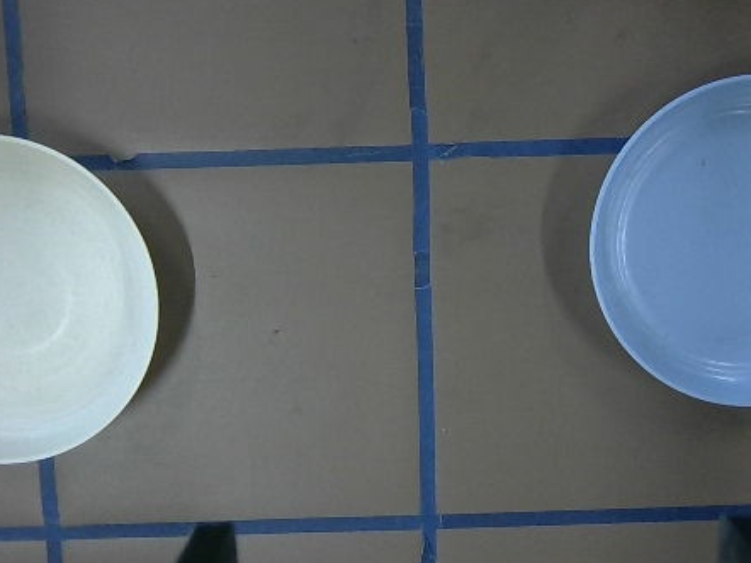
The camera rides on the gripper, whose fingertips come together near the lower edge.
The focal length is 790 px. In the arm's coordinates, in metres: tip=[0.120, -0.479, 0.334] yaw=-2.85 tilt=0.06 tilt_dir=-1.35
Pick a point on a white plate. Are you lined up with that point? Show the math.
White plate: pixel (12, 293)
Spot straight below the gripper: (433, 313)
Offset right in the image ~ -0.263 m
Offset up in the image ~ 0.020 m
Image right, in the arm's axes = (cos(yaw), sin(yaw)) = (cos(-2.85), sin(-2.85)) = (-0.958, -0.287)
Image up, in the arm's axes = (-sin(yaw), cos(yaw)) = (0.287, -0.958)
Move = offset right * image right + offset up * image up = -0.263 * (-0.958, -0.287) + 0.020 * (0.287, -0.958) = (0.258, 0.056) m
New position = tip + move = (0.120, -0.479) + (0.258, 0.056) = (0.378, -0.423) m
Length of the move = sqrt(0.258**2 + 0.056**2) = 0.264 m
Lined up (within 0.02 m)? 0.264 >= 0.02, so no
